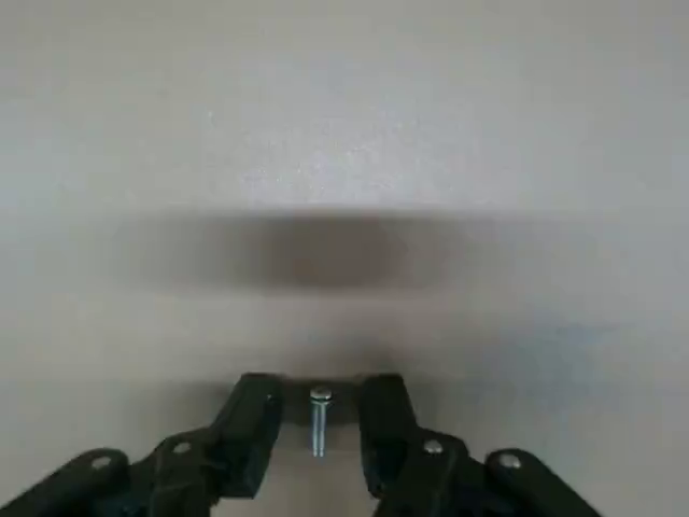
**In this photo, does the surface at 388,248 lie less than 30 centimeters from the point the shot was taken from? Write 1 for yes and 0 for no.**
1

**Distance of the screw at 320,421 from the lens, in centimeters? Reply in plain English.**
I'd say 15.7 centimeters.

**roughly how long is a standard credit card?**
About 85.6 mm along its long edge.

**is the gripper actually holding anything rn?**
It doesn't look like it, there's a visible gap between the jaws and the small silver screw or bolt between them.

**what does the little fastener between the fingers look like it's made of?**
It looks like shiny silver-coloured metal.

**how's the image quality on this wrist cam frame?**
It's fairly soft and low-detail, with a broad blurry shadow across the pale surface.

